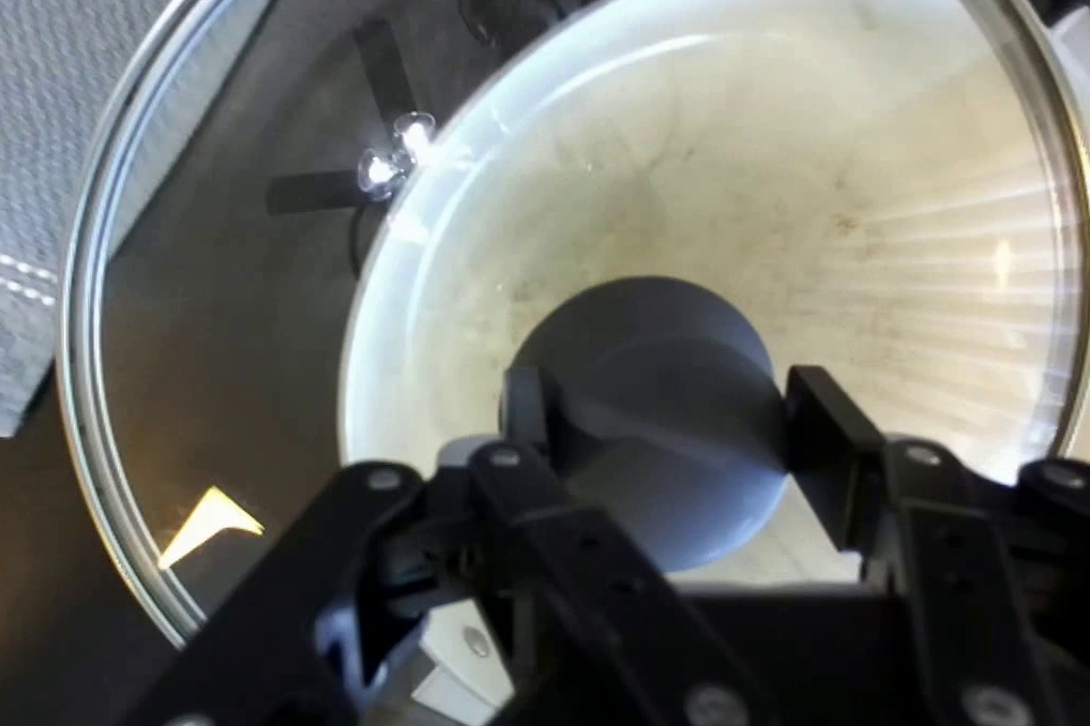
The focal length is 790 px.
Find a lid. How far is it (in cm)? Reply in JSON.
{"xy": [774, 127], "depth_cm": 27.0}
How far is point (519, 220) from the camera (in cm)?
27.3
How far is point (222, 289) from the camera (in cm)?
26.9
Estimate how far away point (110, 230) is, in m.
0.178
